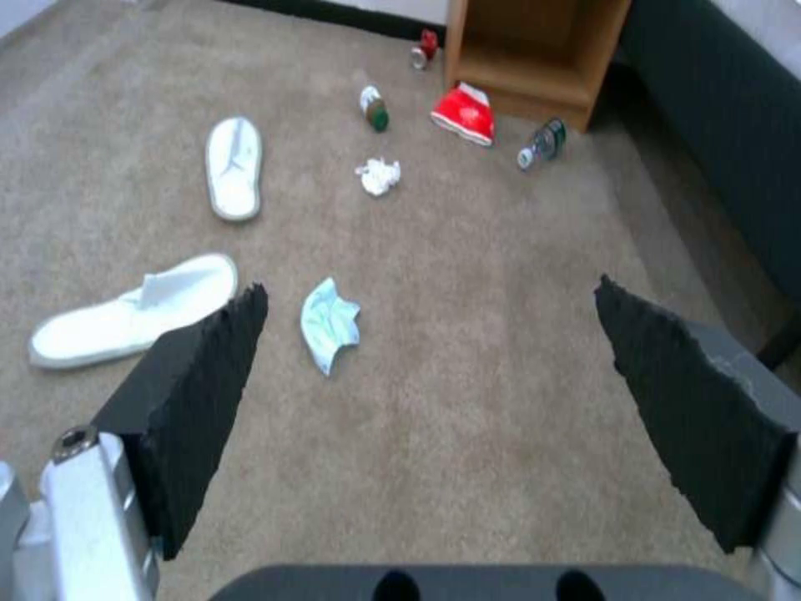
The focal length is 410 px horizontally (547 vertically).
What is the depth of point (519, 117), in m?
1.121
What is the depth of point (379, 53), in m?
1.233
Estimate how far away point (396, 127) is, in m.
1.010
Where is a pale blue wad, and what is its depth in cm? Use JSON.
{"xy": [329, 324], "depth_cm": 62.6}
